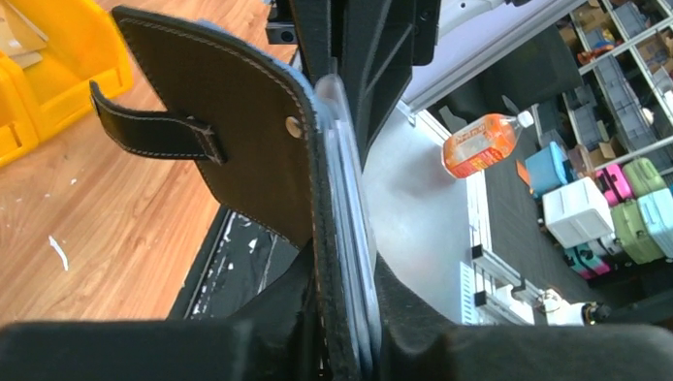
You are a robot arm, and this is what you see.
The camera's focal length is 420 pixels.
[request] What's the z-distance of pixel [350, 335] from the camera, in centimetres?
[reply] Pixel [350, 335] sits about 7.9 centimetres away.
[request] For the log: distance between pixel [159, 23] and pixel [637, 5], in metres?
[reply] Somewhere around 6.521 metres.
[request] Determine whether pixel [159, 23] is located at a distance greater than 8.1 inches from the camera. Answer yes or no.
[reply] no
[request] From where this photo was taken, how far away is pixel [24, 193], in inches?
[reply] Roughly 14.5 inches.
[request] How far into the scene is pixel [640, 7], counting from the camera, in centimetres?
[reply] Its depth is about 491.3 centimetres.
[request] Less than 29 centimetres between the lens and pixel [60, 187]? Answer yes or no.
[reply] no
